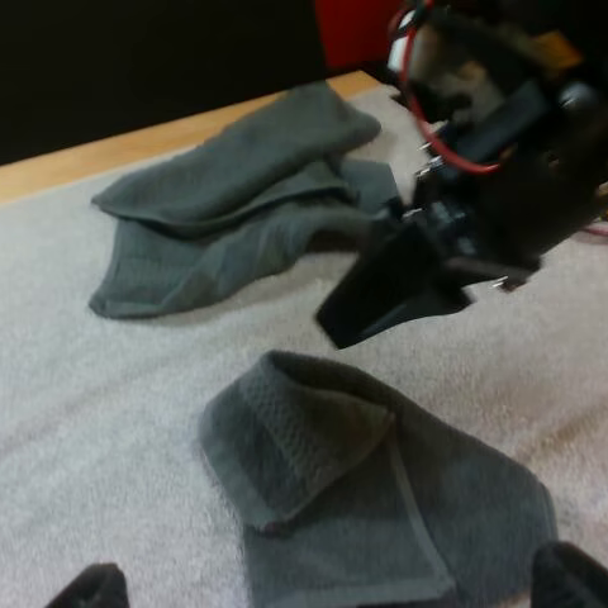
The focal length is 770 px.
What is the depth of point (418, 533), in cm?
42.4
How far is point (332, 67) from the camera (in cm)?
85.4
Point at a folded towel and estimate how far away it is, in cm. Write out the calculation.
Location: (365, 489)
Endpoints: (219, 479), (537, 479)
Apparent size = 537 - 219 = 318 px
Real size ≈ 18.7 cm
Depth = focal length * real size / apparent size = 770 * 18.7 / 318 = 45.3 cm
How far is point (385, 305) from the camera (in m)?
0.32
